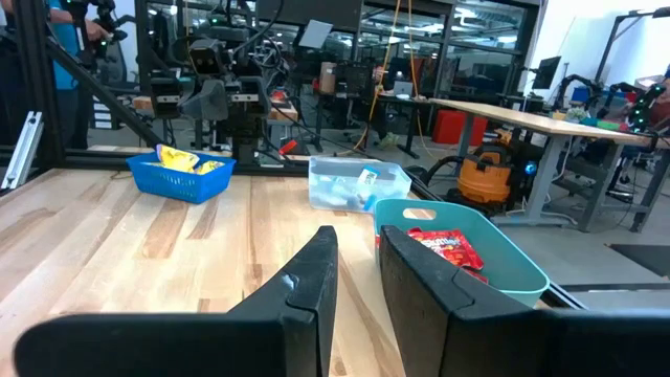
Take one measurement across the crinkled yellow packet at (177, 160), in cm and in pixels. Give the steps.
Actual size ≈ 6.5 cm
Edges: (157, 154), (195, 165)
Size in the image = √((195 − 157)² + (165 − 154)²) = 40 px
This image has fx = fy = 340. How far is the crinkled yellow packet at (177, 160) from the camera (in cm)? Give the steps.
Depth = focal length × actual size / size in the image = 340 × 6.5 / 40 = 55.2 cm
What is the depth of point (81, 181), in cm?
60.2
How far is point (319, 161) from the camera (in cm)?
69.4
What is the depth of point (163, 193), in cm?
57.6
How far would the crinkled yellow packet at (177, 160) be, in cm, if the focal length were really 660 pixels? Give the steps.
Depth = focal length × actual size / size in the image = 660 × 6.5 / 40 = 107.2 cm
